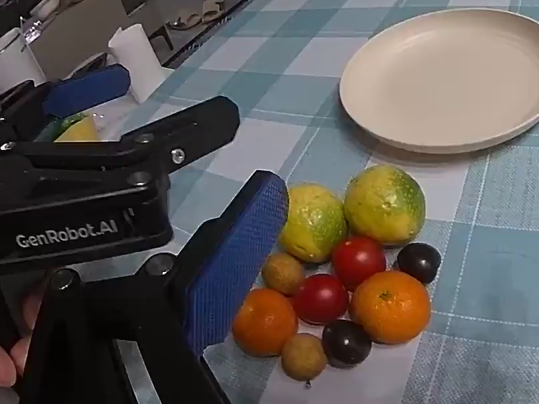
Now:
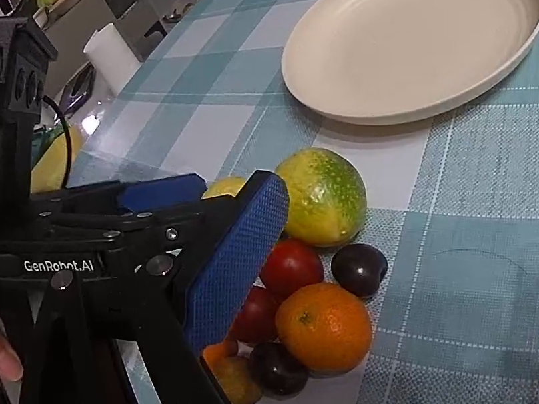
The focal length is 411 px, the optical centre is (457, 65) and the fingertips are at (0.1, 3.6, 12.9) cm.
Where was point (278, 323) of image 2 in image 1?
[357, 301]
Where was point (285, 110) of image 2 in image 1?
[337, 133]
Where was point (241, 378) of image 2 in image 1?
[312, 350]
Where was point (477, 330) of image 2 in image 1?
[511, 312]
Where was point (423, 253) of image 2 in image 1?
[468, 254]
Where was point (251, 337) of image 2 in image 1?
[318, 317]
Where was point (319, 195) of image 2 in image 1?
[396, 201]
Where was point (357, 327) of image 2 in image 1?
[421, 306]
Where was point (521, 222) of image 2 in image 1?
out of view
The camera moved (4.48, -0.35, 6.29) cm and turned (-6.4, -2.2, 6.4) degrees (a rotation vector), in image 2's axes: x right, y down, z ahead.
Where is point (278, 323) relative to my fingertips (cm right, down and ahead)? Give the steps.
Same point in image 1: (357, 301)
Lens distortion: too large to triangulate
Depth ≈ 13.9 cm
Right of the camera ≈ -7.7 cm
Down from the camera ≈ 11.2 cm
From the fingertips = (right, down, depth) - fingertips = (-7.7, 11.2, 13.9) - (0.1, 3.6, 12.9) = (-7.8, 7.6, 1.0) cm
Would closing now pinch that exact spot? no
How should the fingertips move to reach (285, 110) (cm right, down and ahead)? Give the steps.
Same point in image 1: (337, 133)
Lens distortion: too large to triangulate
Depth ≈ 29.3 cm
Right of the camera ≈ -13.1 cm
Down from the camera ≈ 3.4 cm
From the fingertips = (right, down, depth) - fingertips = (-13.1, 3.4, 29.3) - (0.1, 3.6, 12.9) = (-13.2, -0.2, 16.4) cm
Would closing now pinch that exact spot? no
